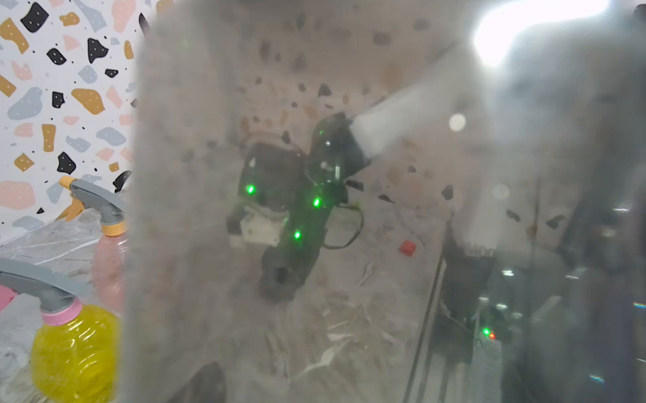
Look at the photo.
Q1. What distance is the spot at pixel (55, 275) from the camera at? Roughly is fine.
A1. 36 cm.

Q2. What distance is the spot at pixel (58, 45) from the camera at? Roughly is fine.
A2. 65 cm.

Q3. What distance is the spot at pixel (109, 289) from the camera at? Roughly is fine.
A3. 50 cm.

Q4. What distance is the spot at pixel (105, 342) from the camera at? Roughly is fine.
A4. 41 cm.

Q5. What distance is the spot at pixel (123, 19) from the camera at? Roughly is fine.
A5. 73 cm.

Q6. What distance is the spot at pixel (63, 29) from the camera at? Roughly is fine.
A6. 65 cm.

